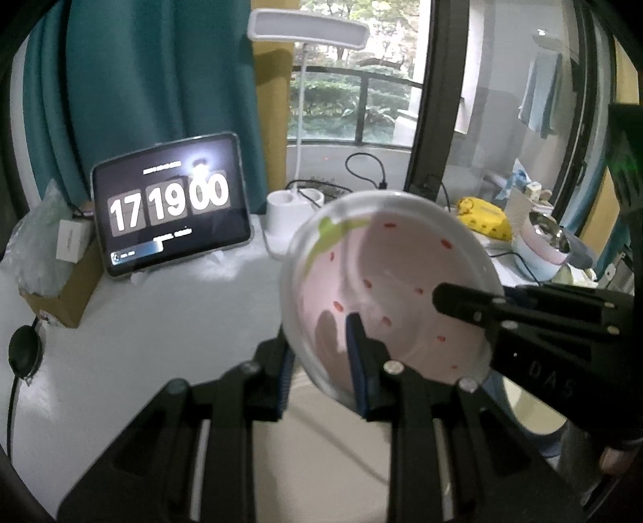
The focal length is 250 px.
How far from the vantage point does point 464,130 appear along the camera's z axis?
0.52m

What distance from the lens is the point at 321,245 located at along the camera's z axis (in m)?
0.14

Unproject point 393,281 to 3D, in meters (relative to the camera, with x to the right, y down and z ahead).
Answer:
(0.051, 0.015, 0.164)

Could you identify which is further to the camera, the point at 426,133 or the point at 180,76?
the point at 426,133

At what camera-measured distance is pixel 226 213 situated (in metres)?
0.35

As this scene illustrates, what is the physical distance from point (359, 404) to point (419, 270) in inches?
4.18

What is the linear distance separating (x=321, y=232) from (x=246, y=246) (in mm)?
276

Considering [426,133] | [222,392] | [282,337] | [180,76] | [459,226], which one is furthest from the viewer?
[426,133]

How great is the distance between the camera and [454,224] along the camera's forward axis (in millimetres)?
136

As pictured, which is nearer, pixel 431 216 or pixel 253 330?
pixel 431 216

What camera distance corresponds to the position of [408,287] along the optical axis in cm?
16.1

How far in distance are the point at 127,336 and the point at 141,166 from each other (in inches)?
9.46

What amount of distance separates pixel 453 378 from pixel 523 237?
1.335ft

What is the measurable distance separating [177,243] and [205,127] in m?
0.19

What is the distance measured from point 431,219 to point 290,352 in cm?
11.5

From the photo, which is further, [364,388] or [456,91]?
[456,91]

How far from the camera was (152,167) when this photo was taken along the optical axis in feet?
0.93

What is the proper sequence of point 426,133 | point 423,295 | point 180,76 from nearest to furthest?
1. point 423,295
2. point 180,76
3. point 426,133

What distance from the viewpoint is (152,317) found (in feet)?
0.85

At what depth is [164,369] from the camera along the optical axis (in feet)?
0.69

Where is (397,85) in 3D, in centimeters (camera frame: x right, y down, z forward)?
(22.0, -48.9, 54.0)

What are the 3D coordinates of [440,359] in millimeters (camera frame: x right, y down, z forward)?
(72, 60, 126)

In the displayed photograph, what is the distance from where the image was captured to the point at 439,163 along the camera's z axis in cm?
51.8
